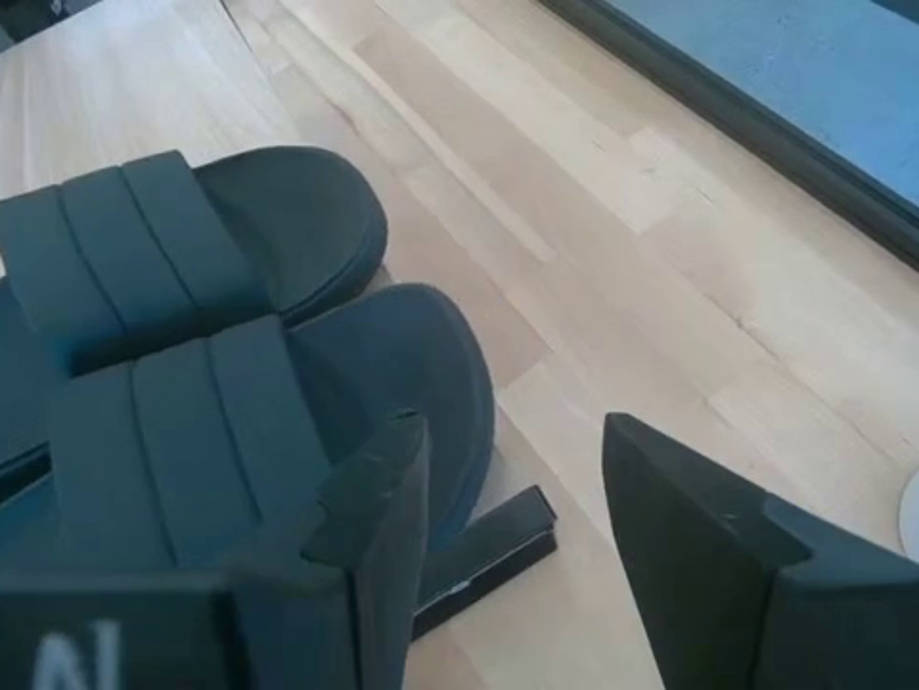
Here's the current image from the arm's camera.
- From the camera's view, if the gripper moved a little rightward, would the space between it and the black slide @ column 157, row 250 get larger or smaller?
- Larger.
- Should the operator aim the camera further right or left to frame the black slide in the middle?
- Left.
